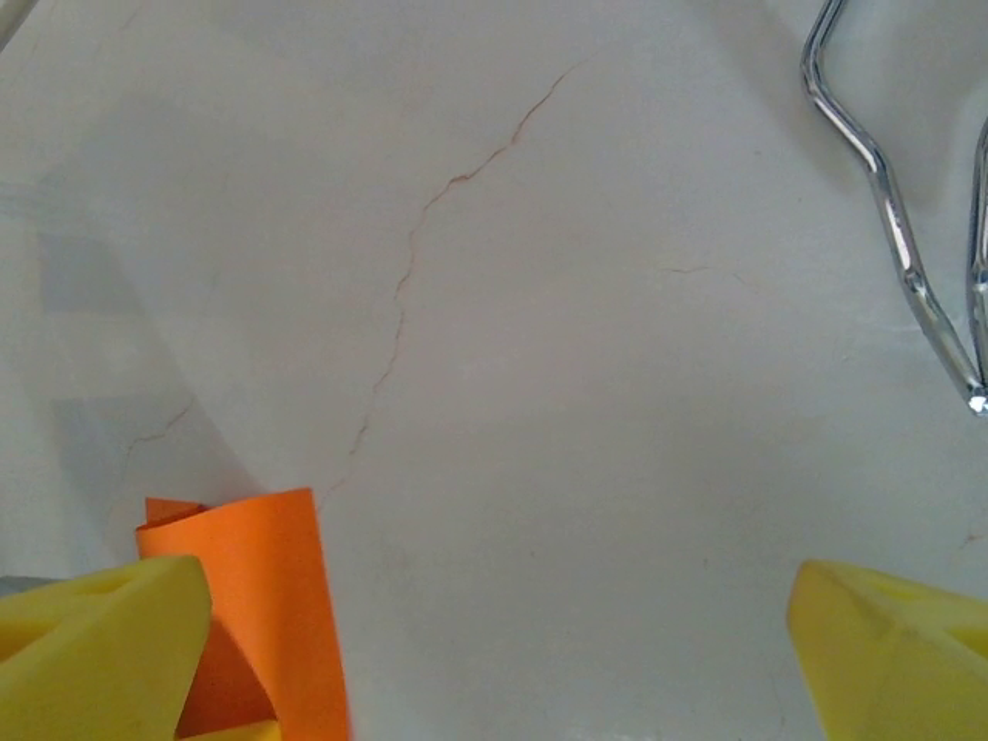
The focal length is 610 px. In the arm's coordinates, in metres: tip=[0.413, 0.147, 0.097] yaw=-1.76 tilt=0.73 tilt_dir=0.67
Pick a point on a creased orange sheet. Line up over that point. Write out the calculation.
Creased orange sheet: at (269, 667)
Where the gripper would land: (674, 492)
Offset right in the picture ≈ -0.166 m
Offset up in the picture ≈ -0.094 m
Picture right, in the arm's axes = (cos(yaw), sin(yaw)) = (cos(-1.76), sin(-1.76)) = (-0.188, -0.982)
Picture up, in the arm's axes = (-sin(yaw), cos(yaw)) = (0.982, -0.188)
Move = offset right × picture right + offset up × picture up = -0.166 × (-0.188, -0.982) + (-0.094) × (0.982, -0.188) = (-0.061, 0.181) m
Goal = tip + move = (0.413, 0.147) + (-0.061, 0.181) = (0.352, 0.328) m
Length of the move = √((-0.061)² + 0.181²) = 0.191 m
Lined up before the move (within 0.02 m)? 0.191 ≥ 0.02, so no
